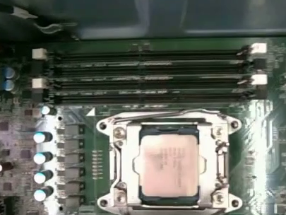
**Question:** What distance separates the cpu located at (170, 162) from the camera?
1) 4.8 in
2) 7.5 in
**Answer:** 2) 7.5 in

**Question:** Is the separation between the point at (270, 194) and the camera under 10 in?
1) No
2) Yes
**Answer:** 2) Yes

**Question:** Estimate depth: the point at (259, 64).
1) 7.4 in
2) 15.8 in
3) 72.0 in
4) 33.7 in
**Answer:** 1) 7.4 in

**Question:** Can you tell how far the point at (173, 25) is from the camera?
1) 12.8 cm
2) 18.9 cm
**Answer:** 2) 18.9 cm

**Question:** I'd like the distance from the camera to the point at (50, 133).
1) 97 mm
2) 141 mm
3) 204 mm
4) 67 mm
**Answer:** 3) 204 mm

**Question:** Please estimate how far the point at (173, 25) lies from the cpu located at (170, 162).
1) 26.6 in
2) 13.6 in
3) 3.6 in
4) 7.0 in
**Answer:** 3) 3.6 in

